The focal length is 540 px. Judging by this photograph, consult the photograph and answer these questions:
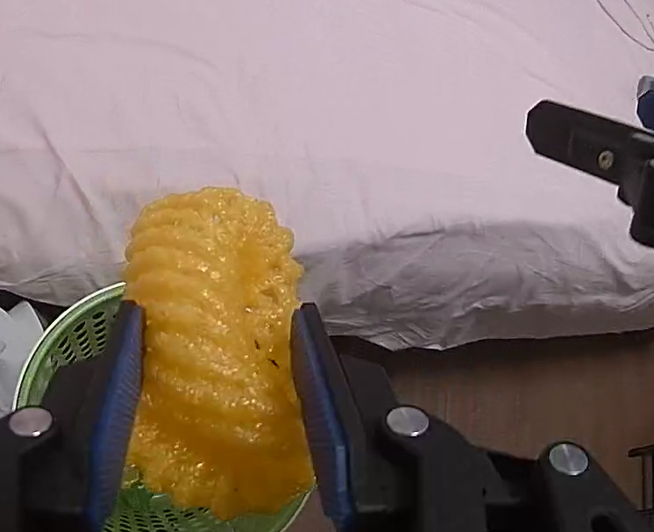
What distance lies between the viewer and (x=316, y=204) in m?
0.570

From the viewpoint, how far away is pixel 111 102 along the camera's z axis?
0.530 m

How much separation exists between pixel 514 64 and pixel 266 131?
451 mm

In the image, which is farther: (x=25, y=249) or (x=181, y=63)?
(x=181, y=63)

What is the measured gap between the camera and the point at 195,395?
0.112 m

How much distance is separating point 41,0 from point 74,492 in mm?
675

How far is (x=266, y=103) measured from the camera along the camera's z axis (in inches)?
23.38

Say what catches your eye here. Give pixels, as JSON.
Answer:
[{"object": "yellow foam fruit net", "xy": [217, 326]}, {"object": "green perforated trash basket", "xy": [60, 352]}]

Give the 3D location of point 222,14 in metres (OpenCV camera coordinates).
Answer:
(-0.125, -0.317, 0.623)

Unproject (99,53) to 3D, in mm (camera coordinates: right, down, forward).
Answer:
(-255, -241, 543)

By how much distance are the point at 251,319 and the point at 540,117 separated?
0.115m

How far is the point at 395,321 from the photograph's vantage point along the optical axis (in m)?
0.742

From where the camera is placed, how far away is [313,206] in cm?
56.9

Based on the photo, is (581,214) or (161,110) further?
(581,214)

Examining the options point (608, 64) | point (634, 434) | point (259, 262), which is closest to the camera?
point (259, 262)

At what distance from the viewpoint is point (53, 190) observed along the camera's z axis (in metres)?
0.484

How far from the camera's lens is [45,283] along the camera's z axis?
50.6cm

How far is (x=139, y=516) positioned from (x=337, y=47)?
63.2 centimetres
